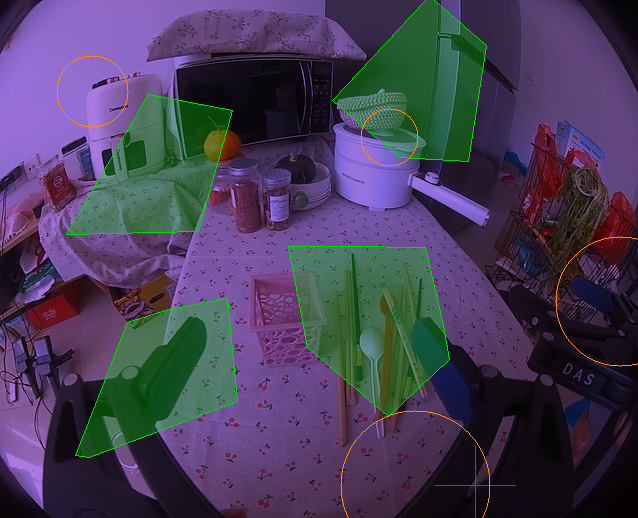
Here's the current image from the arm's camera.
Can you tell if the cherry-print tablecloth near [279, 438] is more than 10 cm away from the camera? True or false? True.
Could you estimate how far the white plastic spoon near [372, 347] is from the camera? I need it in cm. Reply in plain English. 29.7 cm from the camera.
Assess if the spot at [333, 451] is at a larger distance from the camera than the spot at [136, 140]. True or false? False.
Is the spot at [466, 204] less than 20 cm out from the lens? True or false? False.
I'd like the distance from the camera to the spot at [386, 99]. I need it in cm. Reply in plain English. Roughly 44.7 cm from the viewpoint.
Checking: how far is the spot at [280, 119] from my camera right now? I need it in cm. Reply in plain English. The spot at [280, 119] sits about 61.7 cm away.
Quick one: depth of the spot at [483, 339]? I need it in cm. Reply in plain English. That's 30.2 cm.
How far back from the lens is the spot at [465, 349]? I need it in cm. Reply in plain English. The depth is 29.4 cm.
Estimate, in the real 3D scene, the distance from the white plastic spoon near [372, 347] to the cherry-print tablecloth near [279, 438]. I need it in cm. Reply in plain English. My estimate is 16.5 cm.
